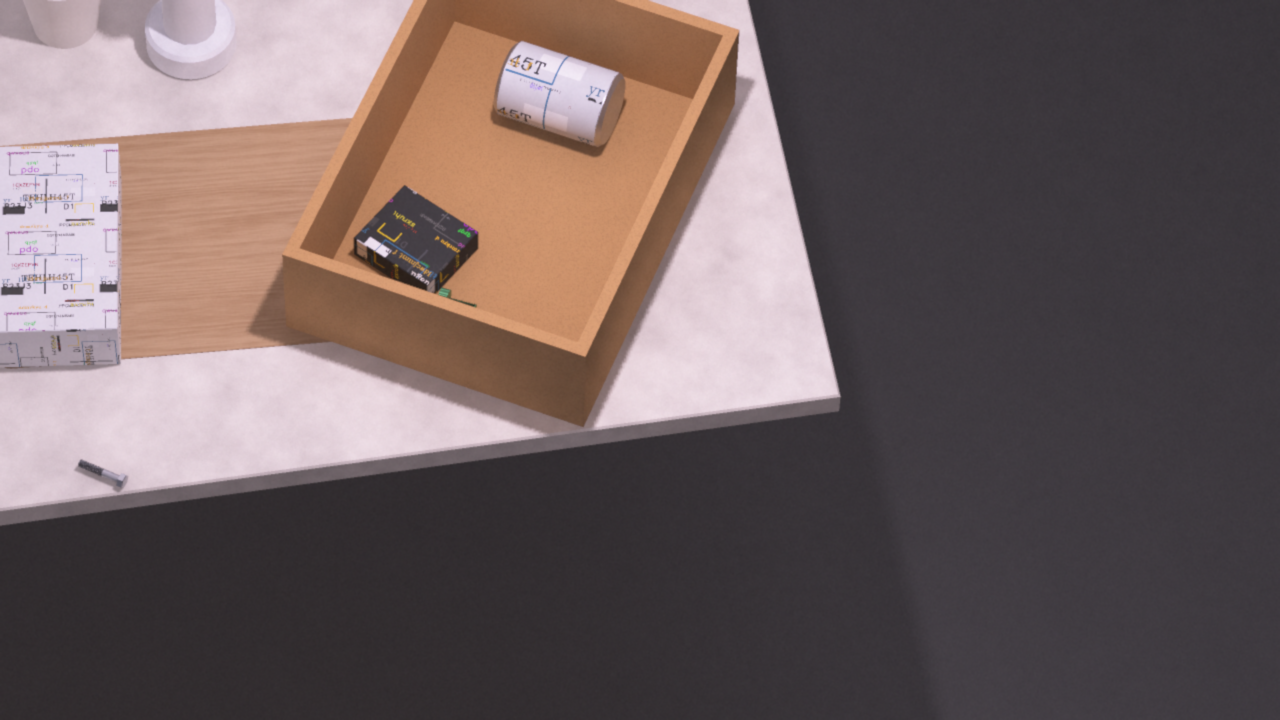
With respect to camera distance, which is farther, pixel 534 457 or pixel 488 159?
pixel 534 457

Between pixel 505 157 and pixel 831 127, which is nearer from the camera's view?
pixel 505 157

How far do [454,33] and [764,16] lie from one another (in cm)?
84.2

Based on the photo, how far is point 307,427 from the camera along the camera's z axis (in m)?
4.94

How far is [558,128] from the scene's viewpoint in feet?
16.70

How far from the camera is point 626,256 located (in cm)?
491.1

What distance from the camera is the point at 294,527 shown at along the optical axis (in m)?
5.59

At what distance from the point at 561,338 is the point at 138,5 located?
0.63 m

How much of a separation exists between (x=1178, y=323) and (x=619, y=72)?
875mm

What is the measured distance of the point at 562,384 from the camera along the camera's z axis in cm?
490.3

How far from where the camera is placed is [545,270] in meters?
5.04

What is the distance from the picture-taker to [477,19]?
5183 mm

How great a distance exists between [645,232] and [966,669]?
799mm

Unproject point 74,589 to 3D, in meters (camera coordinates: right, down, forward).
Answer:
(-0.588, 0.239, 5.540)

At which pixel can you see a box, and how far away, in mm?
(416,242), 5021 mm

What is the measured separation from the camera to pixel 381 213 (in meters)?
5.04

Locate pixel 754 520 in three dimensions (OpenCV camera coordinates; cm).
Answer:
(12.0, 16.9, 560.5)

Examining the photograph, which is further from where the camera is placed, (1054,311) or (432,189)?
(1054,311)
